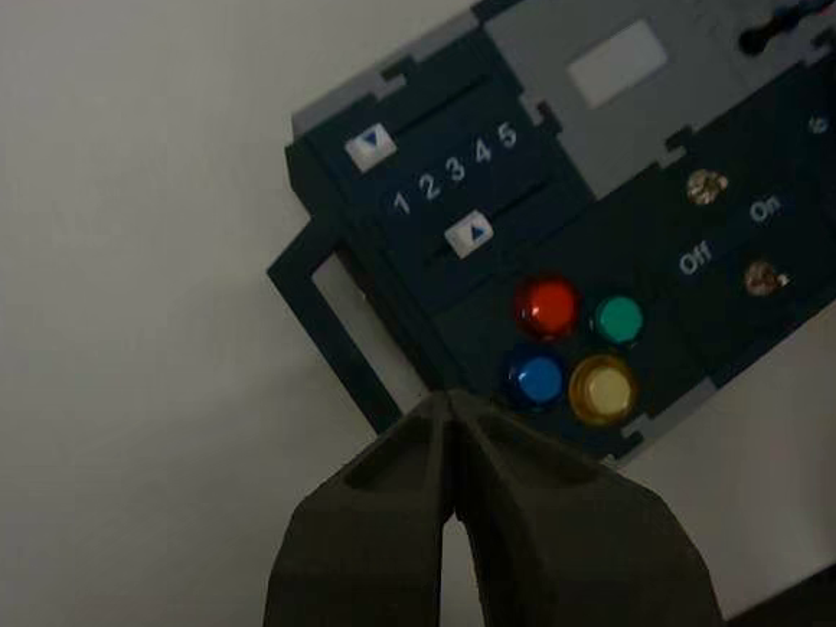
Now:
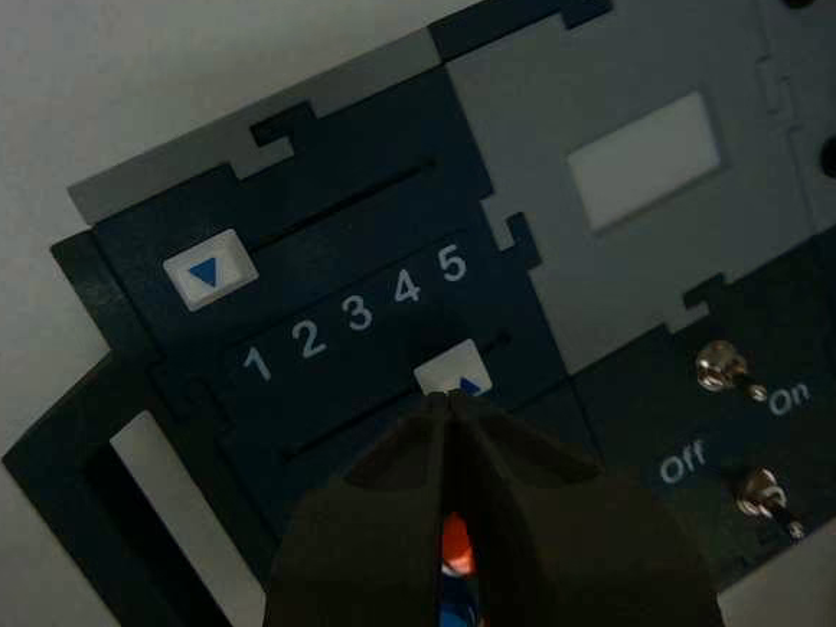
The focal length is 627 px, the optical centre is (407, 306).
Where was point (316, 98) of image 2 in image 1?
[414, 52]
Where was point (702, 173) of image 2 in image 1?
[658, 67]
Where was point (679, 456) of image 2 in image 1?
[691, 253]
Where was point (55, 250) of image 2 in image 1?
[286, 150]
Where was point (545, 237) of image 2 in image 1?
[562, 114]
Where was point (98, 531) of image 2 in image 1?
[322, 312]
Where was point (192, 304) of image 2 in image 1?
[363, 169]
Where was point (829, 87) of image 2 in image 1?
[731, 2]
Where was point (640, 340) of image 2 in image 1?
[642, 174]
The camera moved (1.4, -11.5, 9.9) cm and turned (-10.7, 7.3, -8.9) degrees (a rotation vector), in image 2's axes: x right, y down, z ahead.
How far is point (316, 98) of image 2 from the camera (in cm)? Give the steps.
In image 1: (414, 52)
Lens distortion: small
Without the rotation = (414, 52) rotated by (10.7, -7.3, 8.9) degrees = (384, -100)
Parallax in y = -100 - 98 = -198 px
Pixels from centre = -100 - 306 = -406 px
Depth = (focal length × move down - pixels from centre × move ahead) / parallax = (627 × (-11.5) - (-406) × 9.9) / (-198) = (-7210.5 - (-4019.4)) / (-198) = -3191.1 / (-198) = 16.1 cm
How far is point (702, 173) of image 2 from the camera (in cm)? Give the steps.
In image 1: (658, 67)
Lens distortion: small
Without the rotation = (658, 67) rotated by (10.7, -7.3, 8.9) degrees = (631, -24)
Parallax in y = -24 - 173 = -197 px
Pixels from centre = -24 - 306 = -330 px
Depth = (focal length × move down - pixels from centre × move ahead) / parallax = (627 × (-11.5) - (-330) × 9.9) / (-197) = (-7210.5 - (-3267)) / (-197) = -3943.5 / (-197) = 20.0 cm
